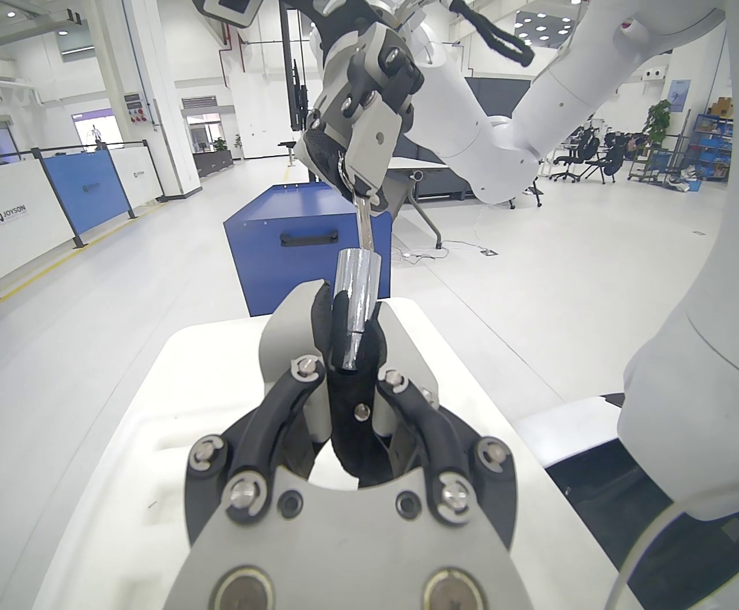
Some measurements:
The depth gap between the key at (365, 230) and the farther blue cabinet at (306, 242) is 0.52 m.
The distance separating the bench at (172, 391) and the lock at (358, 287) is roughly 0.52 m.
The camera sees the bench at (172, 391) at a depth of 0.48 m.
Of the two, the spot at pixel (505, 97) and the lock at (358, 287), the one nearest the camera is the lock at (358, 287).
